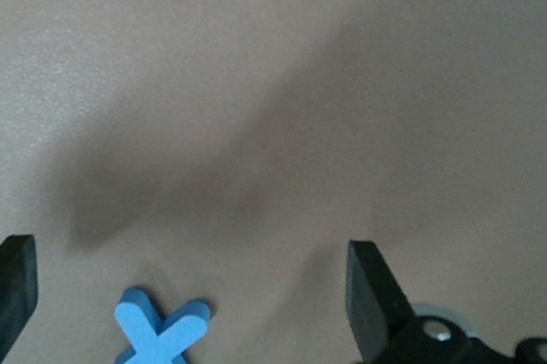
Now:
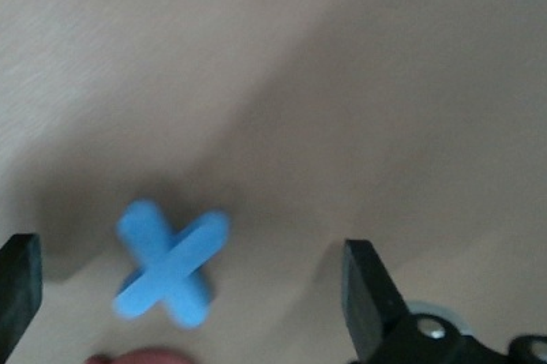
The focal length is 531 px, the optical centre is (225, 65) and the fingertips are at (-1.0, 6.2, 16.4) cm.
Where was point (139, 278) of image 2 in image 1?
[130, 359]
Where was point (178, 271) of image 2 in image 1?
[165, 354]
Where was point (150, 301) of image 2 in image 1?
out of view
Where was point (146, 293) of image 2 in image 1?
out of view
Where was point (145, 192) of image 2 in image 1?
[138, 282]
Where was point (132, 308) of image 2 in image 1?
out of view
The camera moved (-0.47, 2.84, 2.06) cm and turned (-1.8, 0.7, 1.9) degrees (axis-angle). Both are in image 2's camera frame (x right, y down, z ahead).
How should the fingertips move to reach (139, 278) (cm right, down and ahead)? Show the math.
Match in image 1: (130, 359)
Lens distortion: small
Corrected for the turn = (130, 359) rotated by (1.8, -0.7, -1.9) degrees = (134, 341)
Disparity in y = 341 - 278 = 63 px
Pixels from centre = 341 - 65 = 276 px
Depth = (focal length × move down - pixels from centre × move ahead) / disparity = (531 × 2.84 - 276 × 2.06) / 63 = (1508.04 - 568.56) / 63 = 939.48 / 63 = 14.9 cm
Right of the camera = (x - centre x) × depth / focal length = (139 - 225) × 14.9 / 531 = -2.4 cm
Down from the camera = (y - centre y) × depth / focal length = (278 - 65) × 14.9 / 531 = 6.0 cm
From the fingertips = (right, down, depth) - fingertips = (-2.4, 6.0, 14.9) - (-1.0, 6.2, 16.4) = (-1.4, -0.2, -1.5) cm
Between the fingers? yes
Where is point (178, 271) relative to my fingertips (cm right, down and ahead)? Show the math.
Match in image 1: (165, 354)
Lens distortion: small
Corrected for the turn = (165, 354) rotated by (1.8, -0.7, -1.9) degrees = (169, 335)
Disparity in y = 335 - 271 = 64 px
Pixels from centre = 335 - 65 = 270 px
Depth = (focal length × move down - pixels from centre × move ahead) / disparity = (531 × 2.84 - 270 × 2.06) / 64 = (1508.04 - 556.2) / 64 = 951.84 / 64 = 14.9 cm
Right of the camera = (x - centre x) × depth / focal length = (178 - 225) × 14.9 / 531 = -1.3 cm
Down from the camera = (y - centre y) × depth / focal length = (271 - 65) × 14.9 / 531 = 5.8 cm
From the fingertips = (right, down, depth) - fingertips = (-1.3, 5.8, 14.9) - (-1.0, 6.2, 16.4) = (-0.3, -0.4, -1.5) cm
Between the fingers? yes
